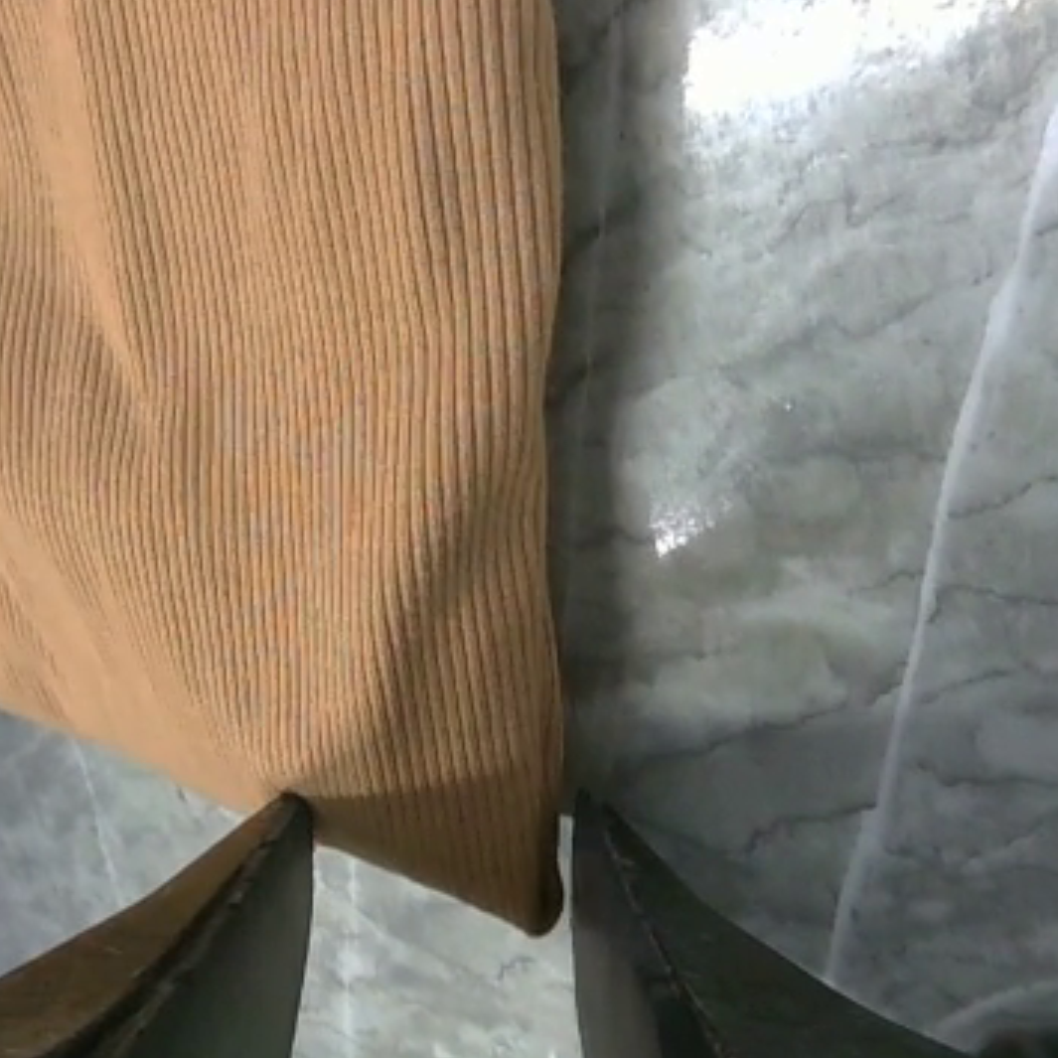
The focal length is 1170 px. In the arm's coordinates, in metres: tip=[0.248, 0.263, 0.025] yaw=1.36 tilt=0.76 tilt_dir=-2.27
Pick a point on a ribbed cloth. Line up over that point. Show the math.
Ribbed cloth: at (129, 400)
Spot straight below the gripper: (438, 830)
Error right in the image ≈ -0.040 m
Error up in the image ≈ 0.050 m
Image right, in the arm's axes = (cos(yaw), sin(yaw)) = (cos(1.36), sin(1.36)) = (0.209, 0.978)
Image up, in the arm's axes = (-sin(yaw), cos(yaw)) = (-0.978, 0.209)
Move = error right · image right + error up · image up = -0.040 · (0.209, 0.978) + 0.050 · (-0.978, 0.209) = (-0.057, -0.029) m
Target = tip + move = (0.248, 0.263) + (-0.057, -0.029) = (0.191, 0.234) m
Length of the move = √((-0.057)² + (-0.029)²) = 0.064 m
Lined up to begin with (within 0.02 m)? 0.064 ≥ 0.02, so no
